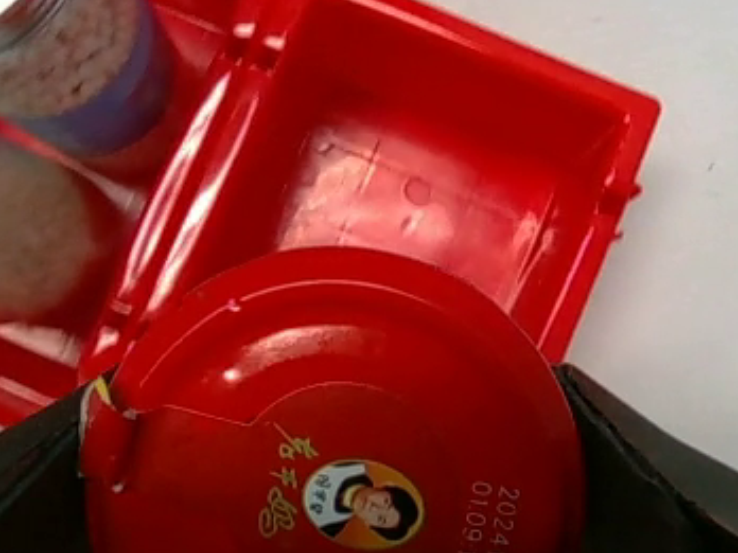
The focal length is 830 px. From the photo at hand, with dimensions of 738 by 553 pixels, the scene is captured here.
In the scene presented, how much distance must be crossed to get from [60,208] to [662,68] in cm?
23.3

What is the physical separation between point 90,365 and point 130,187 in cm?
10.0

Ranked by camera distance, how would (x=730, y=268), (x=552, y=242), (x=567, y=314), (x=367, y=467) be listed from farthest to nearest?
(x=730, y=268), (x=552, y=242), (x=567, y=314), (x=367, y=467)

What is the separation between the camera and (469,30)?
0.248m

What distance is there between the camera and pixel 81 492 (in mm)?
111

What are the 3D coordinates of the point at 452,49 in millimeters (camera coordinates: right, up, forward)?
(25, 68, 250)

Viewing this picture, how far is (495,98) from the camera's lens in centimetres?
26.8

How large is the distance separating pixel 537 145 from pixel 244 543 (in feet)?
0.707

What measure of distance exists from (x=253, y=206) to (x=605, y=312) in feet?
0.464

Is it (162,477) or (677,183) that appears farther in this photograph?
(677,183)

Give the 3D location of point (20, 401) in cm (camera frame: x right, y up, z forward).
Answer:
(-11.6, -4.2, 27.6)

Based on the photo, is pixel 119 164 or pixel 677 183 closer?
pixel 119 164

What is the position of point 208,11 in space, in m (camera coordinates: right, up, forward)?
(-0.058, 0.096, 0.304)

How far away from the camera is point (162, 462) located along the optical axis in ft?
0.342

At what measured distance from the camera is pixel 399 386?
10.3 centimetres

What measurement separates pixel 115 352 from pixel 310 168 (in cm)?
11.2

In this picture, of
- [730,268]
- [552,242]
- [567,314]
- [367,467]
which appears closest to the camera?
[367,467]

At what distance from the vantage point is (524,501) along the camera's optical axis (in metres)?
0.106

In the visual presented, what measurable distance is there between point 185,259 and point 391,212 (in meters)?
0.099

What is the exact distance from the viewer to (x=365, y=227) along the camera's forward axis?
0.319 m

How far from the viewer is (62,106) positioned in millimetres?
227

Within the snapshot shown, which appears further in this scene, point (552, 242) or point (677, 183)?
point (677, 183)

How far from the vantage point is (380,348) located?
10.4 centimetres
